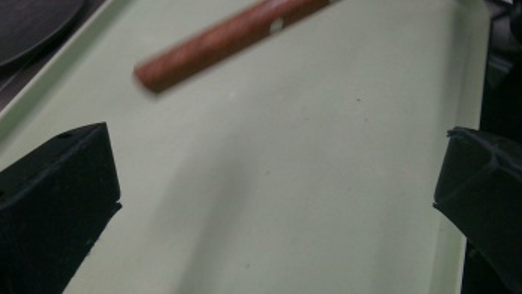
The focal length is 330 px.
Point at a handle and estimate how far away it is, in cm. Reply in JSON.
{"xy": [237, 36], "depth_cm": 12.7}
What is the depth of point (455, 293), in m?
0.17
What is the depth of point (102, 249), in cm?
16.7
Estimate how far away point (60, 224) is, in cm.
6.7
